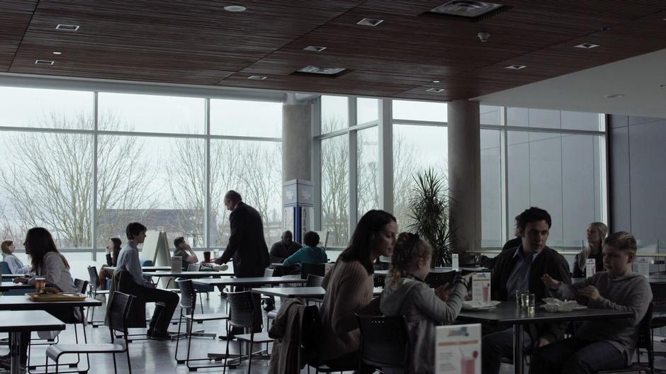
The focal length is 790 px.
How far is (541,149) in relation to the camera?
16609 mm

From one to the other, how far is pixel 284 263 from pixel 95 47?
3743 millimetres

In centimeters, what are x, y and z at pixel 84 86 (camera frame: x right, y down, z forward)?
(-491, -200, 1567)

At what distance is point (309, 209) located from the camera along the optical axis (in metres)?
17.5

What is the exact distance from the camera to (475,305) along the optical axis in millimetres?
4395

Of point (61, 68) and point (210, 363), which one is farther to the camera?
point (61, 68)

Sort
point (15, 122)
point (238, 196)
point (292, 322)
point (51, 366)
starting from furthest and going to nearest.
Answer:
point (15, 122) > point (238, 196) > point (51, 366) > point (292, 322)

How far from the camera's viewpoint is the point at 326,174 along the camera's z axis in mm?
17641

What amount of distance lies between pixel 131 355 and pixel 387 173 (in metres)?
7.39

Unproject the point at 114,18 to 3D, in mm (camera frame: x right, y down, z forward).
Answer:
(-1929, -1491, 6988)

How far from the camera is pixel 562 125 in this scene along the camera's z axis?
16859mm

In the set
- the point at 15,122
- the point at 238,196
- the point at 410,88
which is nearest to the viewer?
the point at 238,196

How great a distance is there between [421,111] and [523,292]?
1056 cm

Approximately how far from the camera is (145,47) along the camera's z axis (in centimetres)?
820

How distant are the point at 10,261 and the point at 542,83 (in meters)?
7.51

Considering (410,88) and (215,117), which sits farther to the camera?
(215,117)

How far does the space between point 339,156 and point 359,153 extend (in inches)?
38.1

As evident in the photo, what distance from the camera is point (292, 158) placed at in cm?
1753

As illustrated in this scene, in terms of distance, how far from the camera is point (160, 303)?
8852mm

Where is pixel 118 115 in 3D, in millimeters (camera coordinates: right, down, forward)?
(-4440, -1475, 16406)

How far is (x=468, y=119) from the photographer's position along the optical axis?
38.9 feet

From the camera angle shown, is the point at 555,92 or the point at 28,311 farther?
the point at 555,92

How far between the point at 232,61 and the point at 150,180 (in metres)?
8.23
